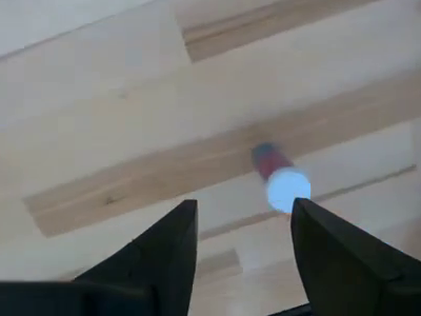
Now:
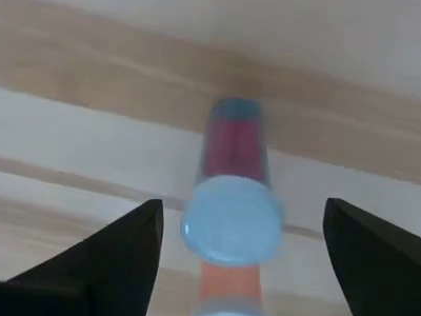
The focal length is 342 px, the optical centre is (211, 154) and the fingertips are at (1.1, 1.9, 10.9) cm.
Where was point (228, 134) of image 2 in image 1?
[267, 159]
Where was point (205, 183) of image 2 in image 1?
[267, 183]
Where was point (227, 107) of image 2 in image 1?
[259, 150]
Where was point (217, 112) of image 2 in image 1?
[254, 155]
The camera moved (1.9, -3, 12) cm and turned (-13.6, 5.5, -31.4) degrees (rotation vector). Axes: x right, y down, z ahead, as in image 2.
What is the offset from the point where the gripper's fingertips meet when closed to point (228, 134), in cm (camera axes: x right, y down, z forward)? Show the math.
In image 1: (267, 159)
Lens distortion: small
With the camera's turn undone = (267, 159) rotated by (13.6, -5.5, 31.4) degrees = (247, 101)
Parallax in y = 101 - 134 = -33 px
Pixels from centre = 101 - 154 = -53 px
Depth = (focal length × move down - pixels from centre × move ahead) / parallax = (342 × (-3) - (-53) × 12) / (-33) = (-1026 - (-636)) / (-33) = -390 / (-33) = 11.8 cm
Right of the camera = (x - centre x) × depth / focal length = (228 - 211) × 11.8 / 342 = 0.6 cm
Down from the camera = (y - centre y) × depth / focal length = (134 - 154) × 11.8 / 342 = -0.7 cm
Offset = (right, down, depth) - fingertips = (0.6, -0.7, 11.8) - (1.1, 1.9, 10.9) = (-0.5, -2.6, 0.9) cm
Would closing now pinch that exact spot? no
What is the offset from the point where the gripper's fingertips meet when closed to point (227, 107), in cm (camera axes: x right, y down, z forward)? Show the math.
In image 1: (259, 150)
Lens distortion: small
With the camera's turn undone = (259, 150) rotated by (13.6, -5.5, 31.4) degrees = (245, 89)
Parallax in x = 245 - 227 = 18 px
Pixels from centre = 245 - 211 = 34 px
Depth = (focal length × move right - pixels from centre × move ahead) / parallax = (342 × 1.9 - 34 × 12) / 18 = (649.8 - 408) / 18 = 241.8 / 18 = 13.4 cm
Right of the camera = (x - centre x) × depth / focal length = (227 - 211) × 13.4 / 342 = 0.6 cm
Down from the camera = (y - centre y) × depth / focal length = (107 - 154) × 13.4 / 342 = -1.8 cm
Offset = (right, down, depth) - fingertips = (0.6, -1.8, 13.4) - (1.1, 1.9, 10.9) = (-0.5, -3.7, 2.5) cm
Would closing now pinch that exact spot? no
